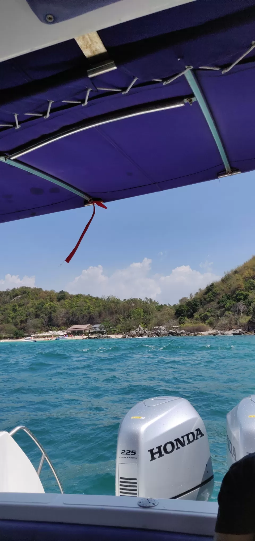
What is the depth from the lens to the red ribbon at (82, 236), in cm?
117.9
